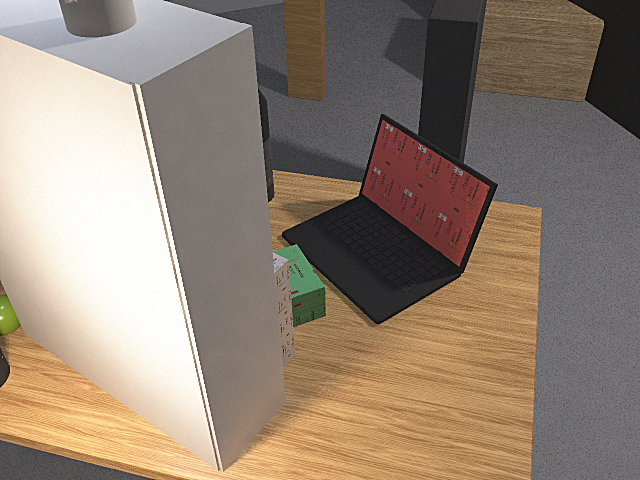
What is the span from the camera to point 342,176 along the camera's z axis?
288.6 centimetres

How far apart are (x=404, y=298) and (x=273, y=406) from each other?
13.12 inches

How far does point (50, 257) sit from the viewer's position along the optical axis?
0.924 metres

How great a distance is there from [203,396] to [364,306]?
42.7 cm

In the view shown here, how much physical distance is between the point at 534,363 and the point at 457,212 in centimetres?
31.2

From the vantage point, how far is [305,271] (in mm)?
1208

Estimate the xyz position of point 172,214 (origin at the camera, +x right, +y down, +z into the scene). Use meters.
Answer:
(-0.150, -0.026, 0.683)

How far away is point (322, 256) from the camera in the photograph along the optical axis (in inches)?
52.48

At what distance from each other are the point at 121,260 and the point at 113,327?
0.174 metres

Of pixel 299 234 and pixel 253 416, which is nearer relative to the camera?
pixel 253 416

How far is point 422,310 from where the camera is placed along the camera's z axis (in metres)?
1.233

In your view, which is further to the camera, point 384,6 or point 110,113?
point 384,6

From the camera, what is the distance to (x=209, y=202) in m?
0.726

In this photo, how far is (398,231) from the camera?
1.385 m

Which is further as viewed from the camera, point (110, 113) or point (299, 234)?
point (299, 234)

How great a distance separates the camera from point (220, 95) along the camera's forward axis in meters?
0.675

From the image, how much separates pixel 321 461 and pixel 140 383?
0.293m

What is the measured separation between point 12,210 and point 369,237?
2.279 ft

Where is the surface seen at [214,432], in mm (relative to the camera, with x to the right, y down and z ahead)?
(-146, 266, 928)

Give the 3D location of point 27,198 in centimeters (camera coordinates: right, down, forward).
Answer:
(-37.5, -5.3, 85.9)

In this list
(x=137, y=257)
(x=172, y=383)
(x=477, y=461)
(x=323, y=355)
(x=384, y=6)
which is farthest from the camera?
(x=384, y=6)

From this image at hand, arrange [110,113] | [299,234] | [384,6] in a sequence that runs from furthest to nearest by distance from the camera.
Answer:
[384,6]
[299,234]
[110,113]

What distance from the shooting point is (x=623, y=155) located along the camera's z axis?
296.2 centimetres
